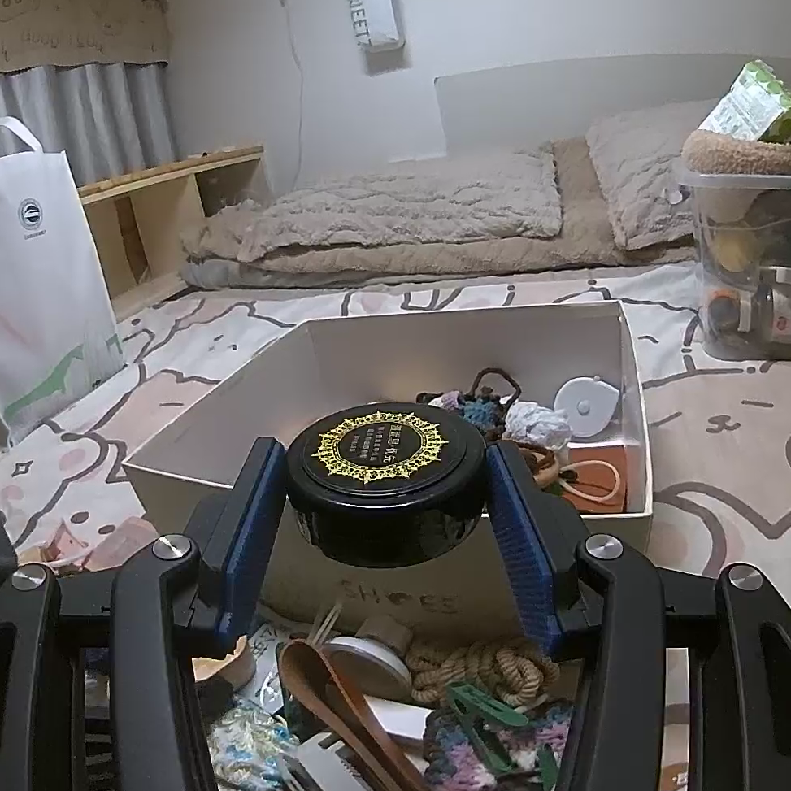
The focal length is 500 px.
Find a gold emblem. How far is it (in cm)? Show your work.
Location: (384, 441)
Opposite edges: (315, 455), (442, 437)
Span in the image = sqrt((442 - 315)**2 + (455 - 437)**2) = 128 px
True span ~ 3.0 cm
Depth = focal length * true span / span in the image = 500 * 3.0 / 128 = 11.7 cm
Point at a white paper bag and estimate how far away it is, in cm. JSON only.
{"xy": [375, 26], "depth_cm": 110.3}
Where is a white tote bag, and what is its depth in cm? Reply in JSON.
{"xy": [10, 261], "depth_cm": 51.5}
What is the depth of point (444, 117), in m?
1.25
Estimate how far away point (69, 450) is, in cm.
51.5
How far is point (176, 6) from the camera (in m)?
1.31
